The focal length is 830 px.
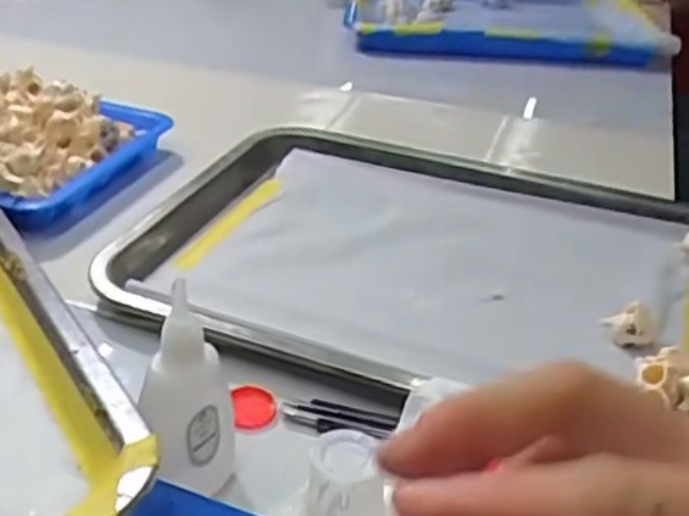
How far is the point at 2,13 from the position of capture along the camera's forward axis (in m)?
0.987

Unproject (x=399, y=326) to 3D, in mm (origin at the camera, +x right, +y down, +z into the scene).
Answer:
(29, 37, 454)

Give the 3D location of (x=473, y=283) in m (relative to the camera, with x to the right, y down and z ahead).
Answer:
(0.074, 0.015, 0.489)

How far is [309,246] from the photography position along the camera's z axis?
0.516 metres

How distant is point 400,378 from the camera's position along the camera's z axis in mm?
397

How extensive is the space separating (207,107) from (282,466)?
0.526 metres

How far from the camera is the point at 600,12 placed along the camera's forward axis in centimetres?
98.7

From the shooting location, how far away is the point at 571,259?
525 mm

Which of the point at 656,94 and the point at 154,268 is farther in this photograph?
the point at 656,94

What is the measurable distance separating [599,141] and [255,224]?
17.25 inches

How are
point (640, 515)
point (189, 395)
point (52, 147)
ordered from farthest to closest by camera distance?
point (52, 147) > point (189, 395) > point (640, 515)

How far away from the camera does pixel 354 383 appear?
1.305 ft

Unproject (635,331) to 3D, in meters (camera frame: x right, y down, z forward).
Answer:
(0.148, 0.038, 0.440)

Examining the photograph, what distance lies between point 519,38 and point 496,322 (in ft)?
1.492

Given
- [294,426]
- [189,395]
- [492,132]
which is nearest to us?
[189,395]

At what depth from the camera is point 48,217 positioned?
50.6cm

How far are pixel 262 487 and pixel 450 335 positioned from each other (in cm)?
14.4

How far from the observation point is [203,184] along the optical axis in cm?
54.7

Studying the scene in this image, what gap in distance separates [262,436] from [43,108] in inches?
13.02

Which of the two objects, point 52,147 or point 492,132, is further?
point 492,132

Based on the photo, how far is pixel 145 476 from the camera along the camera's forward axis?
26.7 cm

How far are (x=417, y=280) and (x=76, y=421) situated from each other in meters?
0.238

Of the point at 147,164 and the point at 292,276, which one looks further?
the point at 147,164
